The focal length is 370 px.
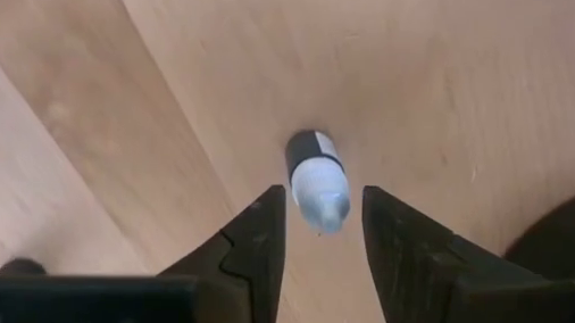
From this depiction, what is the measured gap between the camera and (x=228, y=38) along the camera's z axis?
12.1cm

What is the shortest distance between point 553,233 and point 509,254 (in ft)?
0.065

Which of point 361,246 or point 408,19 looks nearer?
point 408,19

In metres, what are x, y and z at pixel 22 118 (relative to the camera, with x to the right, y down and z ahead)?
(-0.093, -0.015, 0.127)

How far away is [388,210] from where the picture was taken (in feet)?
0.291

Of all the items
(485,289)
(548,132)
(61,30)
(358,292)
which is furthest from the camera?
(358,292)

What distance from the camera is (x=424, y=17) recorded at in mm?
123

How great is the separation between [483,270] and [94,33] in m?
0.126

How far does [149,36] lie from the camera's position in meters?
0.120

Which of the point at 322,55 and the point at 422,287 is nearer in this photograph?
the point at 422,287

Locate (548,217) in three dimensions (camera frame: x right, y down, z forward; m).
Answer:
(0.111, 0.024, 0.158)

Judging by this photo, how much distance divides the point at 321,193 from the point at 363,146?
0.045 m

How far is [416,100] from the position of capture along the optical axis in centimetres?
13.4

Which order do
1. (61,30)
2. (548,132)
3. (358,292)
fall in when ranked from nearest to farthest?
(61,30) → (548,132) → (358,292)

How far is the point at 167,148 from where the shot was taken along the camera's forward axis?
0.444ft

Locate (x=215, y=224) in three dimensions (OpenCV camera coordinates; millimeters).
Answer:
(-29, 25, 149)

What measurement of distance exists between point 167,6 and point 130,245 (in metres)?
0.094

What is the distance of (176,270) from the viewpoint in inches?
2.50

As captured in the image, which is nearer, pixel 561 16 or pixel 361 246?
pixel 561 16

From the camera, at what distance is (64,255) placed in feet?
0.493

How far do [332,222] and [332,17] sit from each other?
67mm

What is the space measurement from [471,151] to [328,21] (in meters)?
0.076

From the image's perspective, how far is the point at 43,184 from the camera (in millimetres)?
138
